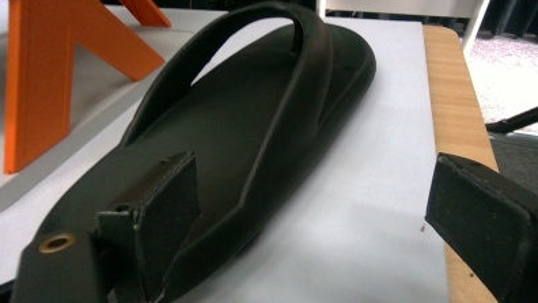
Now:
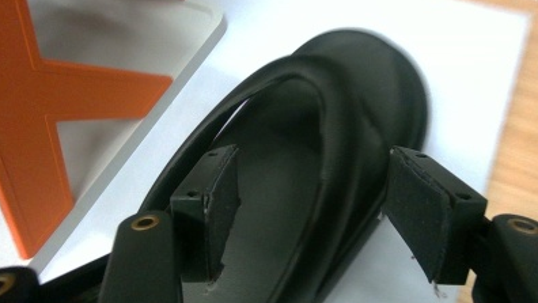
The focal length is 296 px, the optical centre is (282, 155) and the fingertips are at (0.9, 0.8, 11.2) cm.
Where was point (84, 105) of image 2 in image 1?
[99, 39]
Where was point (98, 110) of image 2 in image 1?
[109, 52]
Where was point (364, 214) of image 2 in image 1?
[339, 92]
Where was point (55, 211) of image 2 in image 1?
[52, 129]
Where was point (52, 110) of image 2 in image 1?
[75, 28]
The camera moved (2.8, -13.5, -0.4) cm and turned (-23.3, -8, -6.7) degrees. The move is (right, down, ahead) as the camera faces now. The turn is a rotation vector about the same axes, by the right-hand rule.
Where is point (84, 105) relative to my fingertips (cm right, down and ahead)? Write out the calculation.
Match in image 1: (99, 39)
Lens distortion: small
Without the rotation = (99, 39) rotated by (23.3, 8, 6.7) degrees = (132, -144)
Shift in y = -144 - 105 = -249 px
Pixels from centre = -144 - 155 = -299 px
Depth = (focal length * move down - pixels from centre * move ahead) / shift = (296 * (-13.5) - (-299) * (-0.4)) / (-249) = (-3996 - 119.6) / (-249) = -4115.6 / (-249) = 16.5 cm
Right of the camera ~ -11.2 cm
Down from the camera ~ -2.8 cm
Offset = (right, down, depth) - fingertips = (-11.2, -2.8, 16.5) - (0.9, 0.8, 11.2) = (-12.1, -3.6, 5.3) cm
Between the fingers? no
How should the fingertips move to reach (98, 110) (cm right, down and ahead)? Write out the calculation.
Match in image 1: (109, 52)
Lens distortion: small
Without the rotation = (109, 52) rotated by (23.3, 8, 6.7) degrees = (145, -123)
Shift in y = -123 - 110 = -233 px
Pixels from centre = -123 - 155 = -278 px
Depth = (focal length * move down - pixels from centre * move ahead) / shift = (296 * (-13.5) - (-278) * (-0.4)) / (-233) = (-3996 - 111.2) / (-233) = -4107.2 / (-233) = 17.6 cm
Right of the camera ~ -11.1 cm
Down from the camera ~ -2.7 cm
Offset = (right, down, depth) - fingertips = (-11.1, -2.7, 17.6) - (0.9, 0.8, 11.2) = (-12.0, -3.5, 6.4) cm
Between the fingers? no
